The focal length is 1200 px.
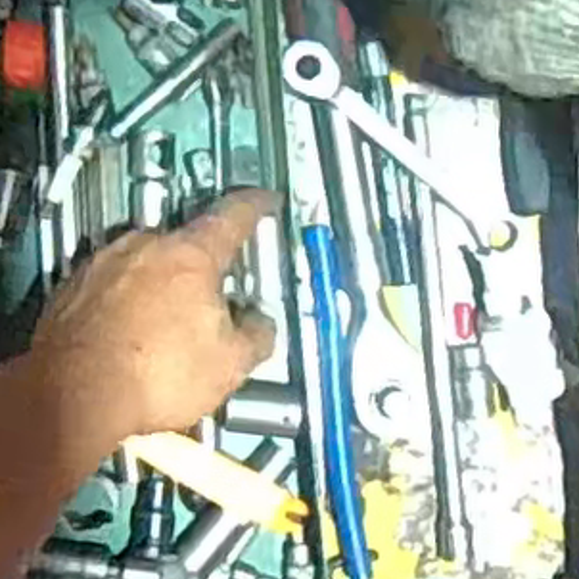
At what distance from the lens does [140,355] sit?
0.510 meters

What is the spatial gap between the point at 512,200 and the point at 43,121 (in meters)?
0.259

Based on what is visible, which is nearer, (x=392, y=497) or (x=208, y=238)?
(x=208, y=238)

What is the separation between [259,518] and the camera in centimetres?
63.8

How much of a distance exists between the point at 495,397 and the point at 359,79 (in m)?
0.189

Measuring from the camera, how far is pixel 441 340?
2.146ft

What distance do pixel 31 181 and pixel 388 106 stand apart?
19.6cm

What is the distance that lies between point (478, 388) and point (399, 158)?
132 mm

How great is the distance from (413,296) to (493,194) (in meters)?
0.072

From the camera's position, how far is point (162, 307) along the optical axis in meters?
0.528

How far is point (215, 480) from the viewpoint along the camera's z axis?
637 mm

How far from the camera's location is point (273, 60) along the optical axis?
0.638 m

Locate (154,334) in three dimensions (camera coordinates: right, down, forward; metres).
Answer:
(-0.058, 0.019, 0.518)

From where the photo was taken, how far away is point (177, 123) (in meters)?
0.637

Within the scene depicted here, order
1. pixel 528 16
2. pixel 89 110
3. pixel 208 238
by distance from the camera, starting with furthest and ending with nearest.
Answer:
pixel 89 110 > pixel 208 238 > pixel 528 16

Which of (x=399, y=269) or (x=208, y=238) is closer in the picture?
(x=208, y=238)

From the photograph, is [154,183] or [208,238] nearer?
[208,238]

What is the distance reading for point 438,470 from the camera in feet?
2.172

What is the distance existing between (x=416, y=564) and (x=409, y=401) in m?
0.089

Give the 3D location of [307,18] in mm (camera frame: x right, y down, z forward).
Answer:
(10, -145, 631)

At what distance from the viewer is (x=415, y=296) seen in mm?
652

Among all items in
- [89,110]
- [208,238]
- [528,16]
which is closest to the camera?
[528,16]

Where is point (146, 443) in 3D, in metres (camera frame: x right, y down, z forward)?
(-0.075, 0.080, 0.636)
